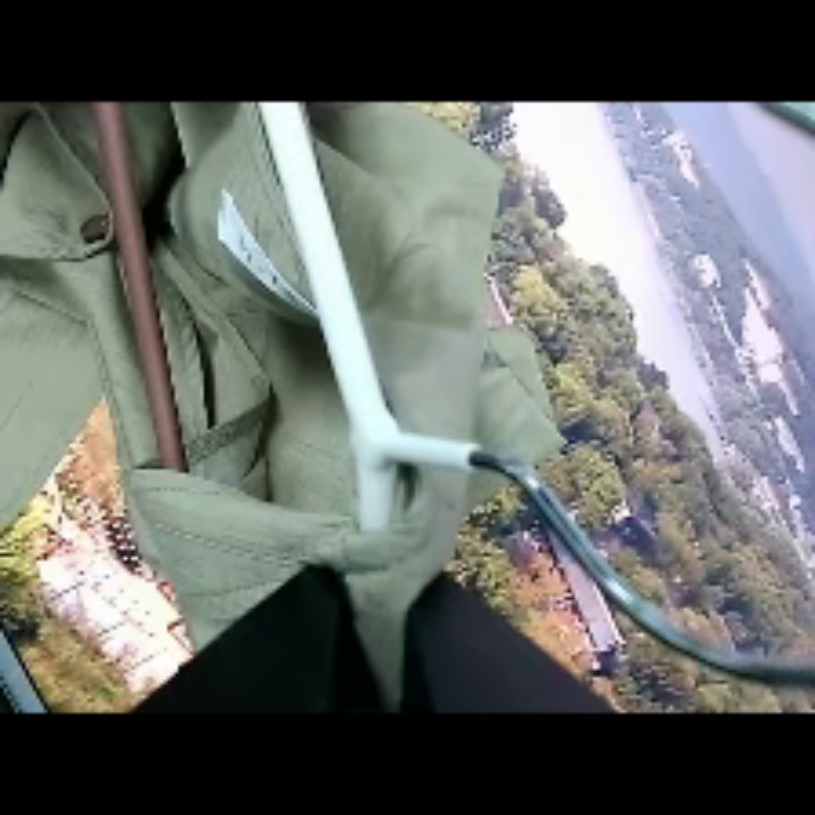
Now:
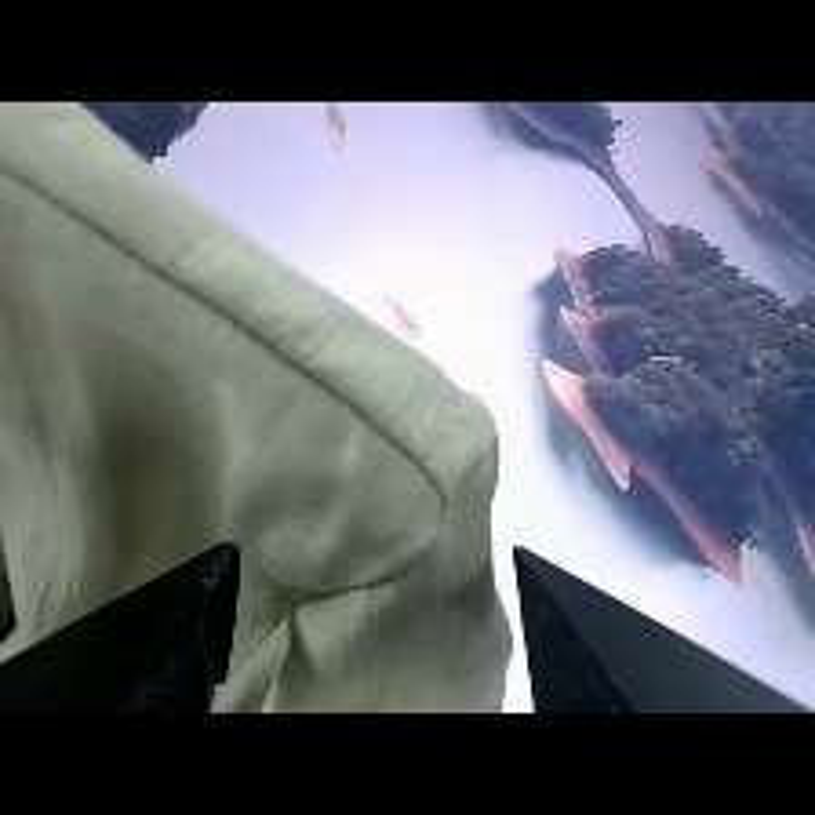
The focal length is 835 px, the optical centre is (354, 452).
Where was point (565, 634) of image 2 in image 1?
on the gripper
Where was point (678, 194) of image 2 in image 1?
out of view
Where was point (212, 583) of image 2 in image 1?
on the gripper
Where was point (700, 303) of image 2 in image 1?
out of view
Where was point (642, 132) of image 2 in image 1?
out of view
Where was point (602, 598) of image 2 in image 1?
on the gripper
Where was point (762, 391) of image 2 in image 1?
out of view
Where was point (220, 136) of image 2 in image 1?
out of view
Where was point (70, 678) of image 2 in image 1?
on the gripper
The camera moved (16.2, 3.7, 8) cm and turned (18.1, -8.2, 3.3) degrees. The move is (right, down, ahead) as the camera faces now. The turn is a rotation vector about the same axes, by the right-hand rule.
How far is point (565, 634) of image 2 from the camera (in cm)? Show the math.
In image 1: it moves with the camera, so can't triangulate
Depth by eye ~ 16.2 cm
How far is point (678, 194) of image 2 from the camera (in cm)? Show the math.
In image 1: out of view, so can't triangulate
Depth by eye ~ 38.6 cm
